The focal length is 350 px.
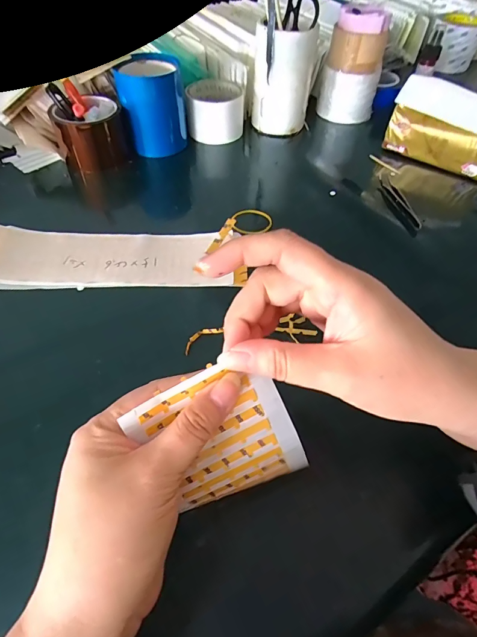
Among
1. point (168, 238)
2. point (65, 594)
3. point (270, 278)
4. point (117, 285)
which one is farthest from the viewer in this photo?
point (168, 238)

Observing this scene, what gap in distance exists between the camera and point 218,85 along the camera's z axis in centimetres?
55.0

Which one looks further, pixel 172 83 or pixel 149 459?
pixel 172 83

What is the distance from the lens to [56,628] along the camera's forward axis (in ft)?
0.440

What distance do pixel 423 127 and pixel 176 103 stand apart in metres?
0.341

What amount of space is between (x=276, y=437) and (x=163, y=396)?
2.69 inches

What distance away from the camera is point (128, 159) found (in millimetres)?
512

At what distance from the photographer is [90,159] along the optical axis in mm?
492

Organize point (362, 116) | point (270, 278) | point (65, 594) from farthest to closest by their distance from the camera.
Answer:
point (362, 116)
point (270, 278)
point (65, 594)

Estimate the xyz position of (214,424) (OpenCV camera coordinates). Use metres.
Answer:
(-0.012, 0.055, 0.182)

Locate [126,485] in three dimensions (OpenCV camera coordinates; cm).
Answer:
(-5.0, 7.4, 15.7)

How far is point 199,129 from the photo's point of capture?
53.3 cm

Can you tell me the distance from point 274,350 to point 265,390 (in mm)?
32

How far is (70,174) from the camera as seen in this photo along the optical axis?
1.654 ft

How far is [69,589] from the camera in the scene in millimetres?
142

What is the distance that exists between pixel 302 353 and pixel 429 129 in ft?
1.547

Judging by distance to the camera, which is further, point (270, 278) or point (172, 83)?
point (172, 83)

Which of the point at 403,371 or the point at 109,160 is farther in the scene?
the point at 109,160

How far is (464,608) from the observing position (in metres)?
0.708

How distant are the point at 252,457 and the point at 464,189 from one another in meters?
0.508

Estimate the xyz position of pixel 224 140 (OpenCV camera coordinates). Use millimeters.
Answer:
(-22, -272, 544)

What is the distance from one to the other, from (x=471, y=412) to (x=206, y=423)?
135 mm

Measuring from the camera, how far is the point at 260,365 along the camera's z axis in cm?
18.4
